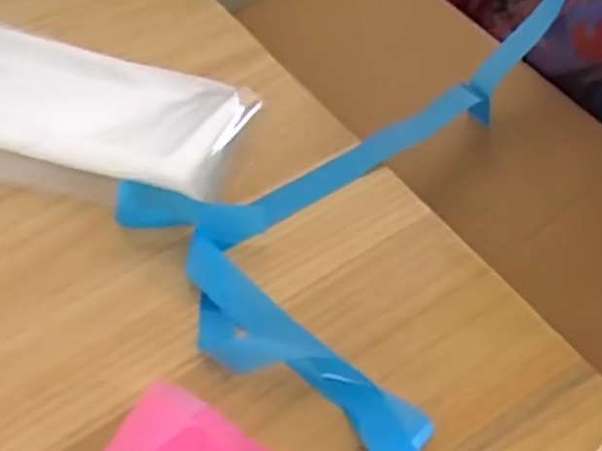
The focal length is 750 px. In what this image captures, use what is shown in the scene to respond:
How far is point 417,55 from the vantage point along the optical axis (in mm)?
780

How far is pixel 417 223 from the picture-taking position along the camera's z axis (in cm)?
52.8

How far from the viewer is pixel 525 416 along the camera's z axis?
1.436 feet

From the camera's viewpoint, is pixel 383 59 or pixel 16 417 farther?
pixel 383 59

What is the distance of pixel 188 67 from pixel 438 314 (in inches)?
12.15

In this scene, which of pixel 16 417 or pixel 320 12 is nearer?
pixel 16 417

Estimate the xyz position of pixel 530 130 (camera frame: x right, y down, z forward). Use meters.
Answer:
(0.194, -0.080, 0.624)

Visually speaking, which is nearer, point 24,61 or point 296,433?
point 296,433

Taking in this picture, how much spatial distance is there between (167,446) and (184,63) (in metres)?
0.347

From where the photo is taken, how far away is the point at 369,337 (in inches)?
18.70

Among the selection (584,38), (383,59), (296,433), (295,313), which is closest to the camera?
(296,433)

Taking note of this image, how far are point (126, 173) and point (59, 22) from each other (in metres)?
0.228

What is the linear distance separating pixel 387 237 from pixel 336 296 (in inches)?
2.39

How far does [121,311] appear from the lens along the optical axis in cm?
49.9

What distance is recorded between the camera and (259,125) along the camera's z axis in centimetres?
58.9

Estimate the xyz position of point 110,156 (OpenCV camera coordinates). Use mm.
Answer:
(-133, -48, 541)

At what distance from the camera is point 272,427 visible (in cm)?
44.1

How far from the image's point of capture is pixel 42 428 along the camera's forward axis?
1.464 feet

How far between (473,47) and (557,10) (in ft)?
0.512

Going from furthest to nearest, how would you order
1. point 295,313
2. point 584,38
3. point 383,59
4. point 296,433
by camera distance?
point 383,59 > point 584,38 > point 295,313 > point 296,433

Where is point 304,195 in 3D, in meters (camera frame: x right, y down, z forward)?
(0.003, -0.022, 0.555)

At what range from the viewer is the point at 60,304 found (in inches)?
19.79

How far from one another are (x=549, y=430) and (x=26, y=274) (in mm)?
351
